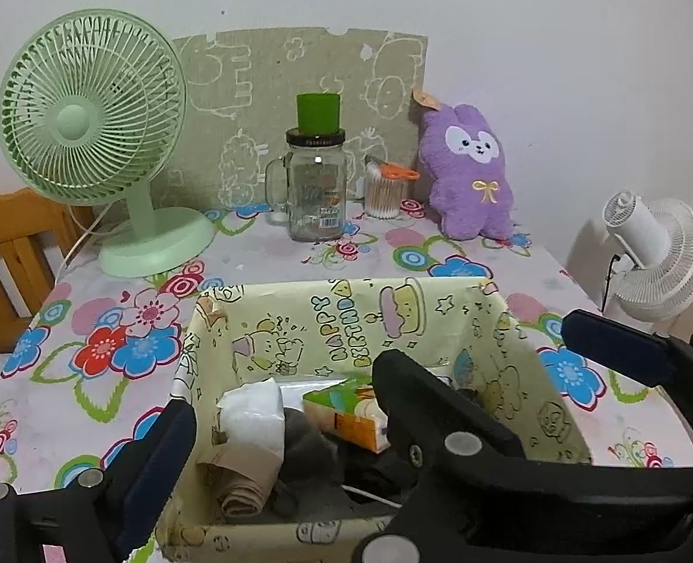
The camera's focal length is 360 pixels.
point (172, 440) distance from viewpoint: 3 inches
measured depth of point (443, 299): 9 inches
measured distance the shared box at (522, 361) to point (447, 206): 13 inches
